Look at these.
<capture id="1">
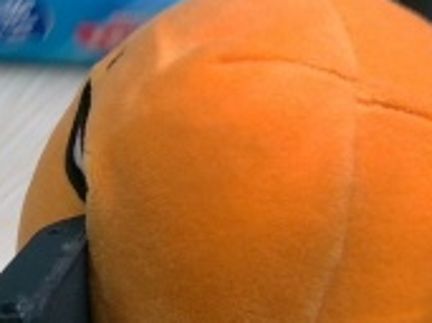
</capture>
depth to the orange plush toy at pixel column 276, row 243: 7.0 cm.
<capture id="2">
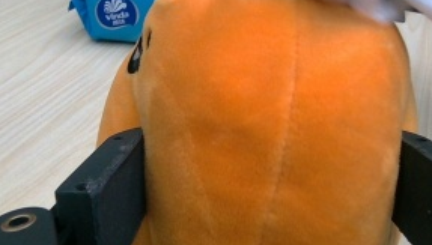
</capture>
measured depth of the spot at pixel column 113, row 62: 27.9 cm.
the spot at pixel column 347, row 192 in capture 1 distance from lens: 7.1 cm.
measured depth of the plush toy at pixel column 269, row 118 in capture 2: 6.6 cm.
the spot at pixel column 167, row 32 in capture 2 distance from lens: 7.7 cm.
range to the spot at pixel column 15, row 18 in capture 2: 33.0 cm.
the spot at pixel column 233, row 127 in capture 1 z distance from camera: 7.1 cm.
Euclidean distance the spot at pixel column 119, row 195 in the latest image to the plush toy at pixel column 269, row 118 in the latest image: 3.7 cm.
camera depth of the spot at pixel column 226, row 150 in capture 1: 7.0 cm.
